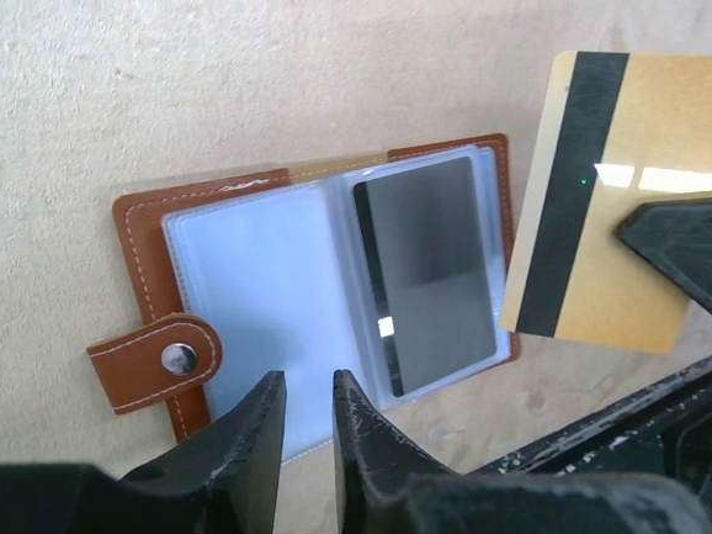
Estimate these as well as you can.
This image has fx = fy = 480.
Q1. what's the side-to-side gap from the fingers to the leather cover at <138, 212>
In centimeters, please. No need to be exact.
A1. 5 cm left

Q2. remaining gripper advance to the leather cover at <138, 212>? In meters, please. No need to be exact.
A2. 0.03 m

